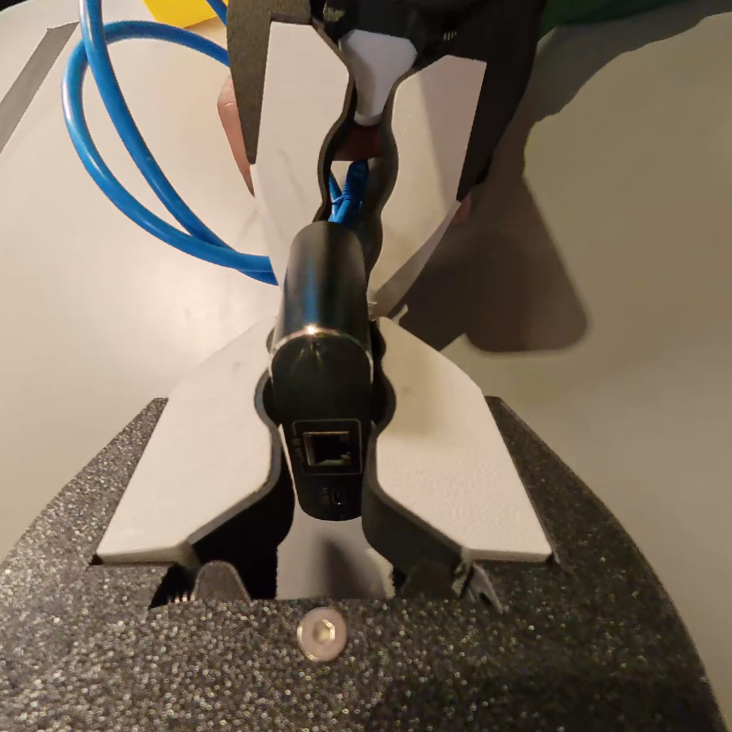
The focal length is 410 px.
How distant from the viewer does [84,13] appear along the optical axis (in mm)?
109

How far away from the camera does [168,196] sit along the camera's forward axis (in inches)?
4.93

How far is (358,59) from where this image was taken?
0.455 feet

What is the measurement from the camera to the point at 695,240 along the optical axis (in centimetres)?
18.2

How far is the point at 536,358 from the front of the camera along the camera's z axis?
0.562ft

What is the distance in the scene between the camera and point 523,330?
17.8 cm

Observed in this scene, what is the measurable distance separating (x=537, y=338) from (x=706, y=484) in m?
0.070

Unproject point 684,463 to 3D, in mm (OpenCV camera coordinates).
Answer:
(104, 31, 148)

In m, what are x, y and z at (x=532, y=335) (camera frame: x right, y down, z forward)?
(0.067, -0.013, 0.176)

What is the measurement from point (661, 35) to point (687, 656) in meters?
0.309

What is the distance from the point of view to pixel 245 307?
208 mm

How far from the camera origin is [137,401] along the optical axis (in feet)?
0.635

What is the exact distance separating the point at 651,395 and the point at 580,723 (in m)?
0.140

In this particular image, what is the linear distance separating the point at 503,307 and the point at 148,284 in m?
0.194

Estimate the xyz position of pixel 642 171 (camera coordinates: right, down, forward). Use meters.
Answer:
(0.126, -0.091, 0.202)

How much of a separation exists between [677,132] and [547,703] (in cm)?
25.3

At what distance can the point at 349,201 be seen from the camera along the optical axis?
7.86 inches
